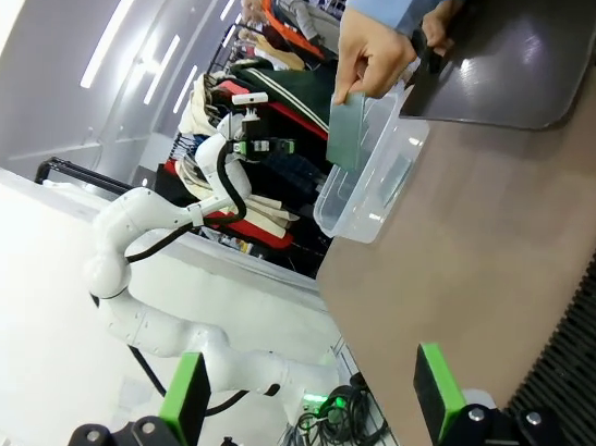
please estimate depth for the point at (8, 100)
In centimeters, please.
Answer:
179.0 centimeters
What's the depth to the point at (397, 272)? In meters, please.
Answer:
0.698 meters
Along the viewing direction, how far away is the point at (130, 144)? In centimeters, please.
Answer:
508.5 centimeters
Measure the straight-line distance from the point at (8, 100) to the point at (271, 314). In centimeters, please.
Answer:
199.5 centimeters
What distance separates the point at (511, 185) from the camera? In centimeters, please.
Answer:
49.4 centimeters
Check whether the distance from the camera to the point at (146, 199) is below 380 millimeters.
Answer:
no
